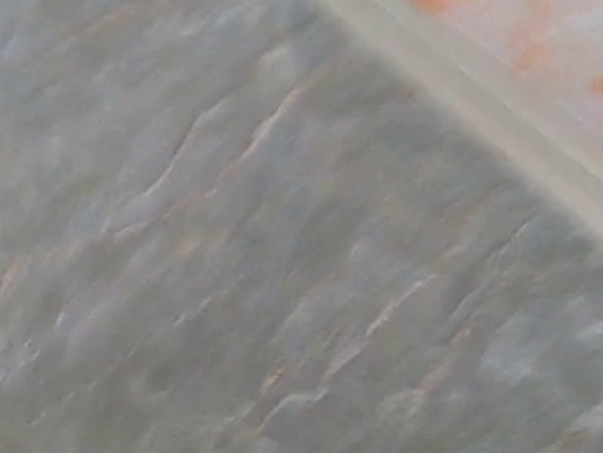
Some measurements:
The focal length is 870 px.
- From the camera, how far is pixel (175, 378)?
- 0.233 meters
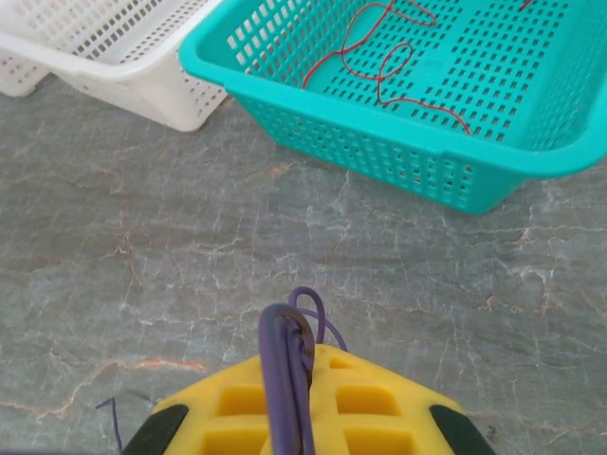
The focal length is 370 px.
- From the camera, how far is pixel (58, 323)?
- 0.287 meters
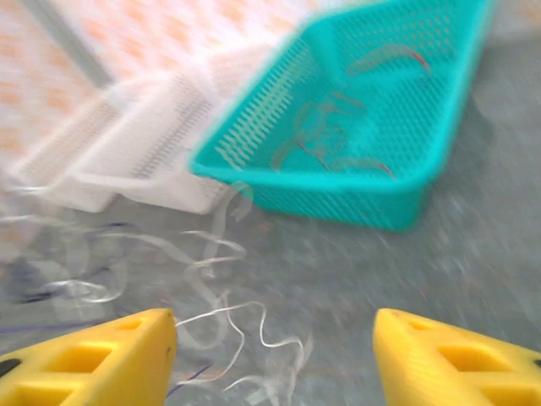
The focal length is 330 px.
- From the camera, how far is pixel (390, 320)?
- 0.082 meters
